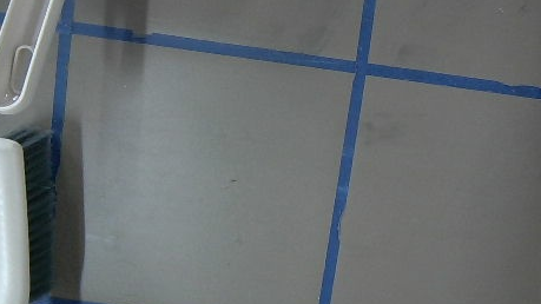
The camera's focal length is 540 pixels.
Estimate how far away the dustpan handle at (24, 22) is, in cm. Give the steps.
Physical span ~ 3.7 cm
Endpoints: (6, 17), (53, 31)
Span in pixels = sqrt((53 - 6)**2 + (31 - 17)**2) = 49 px
Distance = focal length * physical span / span in pixels = 540 * 3.7 / 49 = 40.8 cm
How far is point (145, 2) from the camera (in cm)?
44.3
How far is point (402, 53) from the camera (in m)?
0.447
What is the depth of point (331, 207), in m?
0.463
